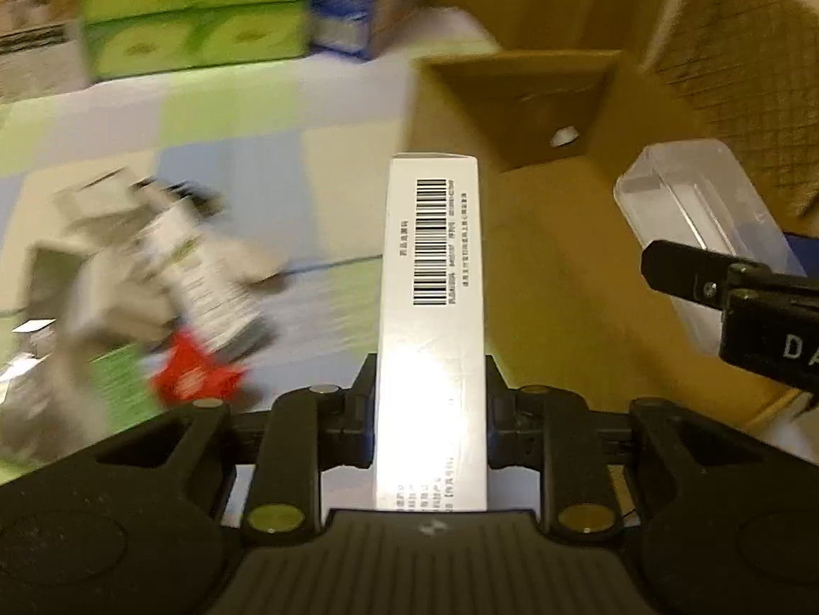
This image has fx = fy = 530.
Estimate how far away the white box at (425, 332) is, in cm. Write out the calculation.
Actual span ≈ 2.3 cm
Endpoints: (380, 332), (483, 332)
Span in pixels = 483 − 380 = 103 px
Distance = focal length × actual span ÷ span in pixels = 530 × 2.3 ÷ 103 = 11.8 cm
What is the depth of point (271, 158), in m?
0.48
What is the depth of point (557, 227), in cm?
47.4
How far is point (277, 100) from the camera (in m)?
0.54
